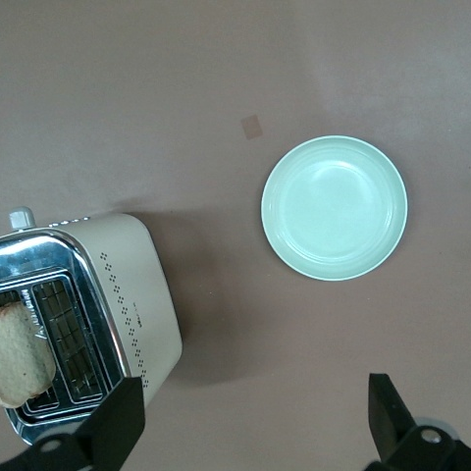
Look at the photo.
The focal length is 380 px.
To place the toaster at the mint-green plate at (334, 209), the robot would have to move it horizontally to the right in the image.
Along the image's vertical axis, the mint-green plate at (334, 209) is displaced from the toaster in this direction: up.
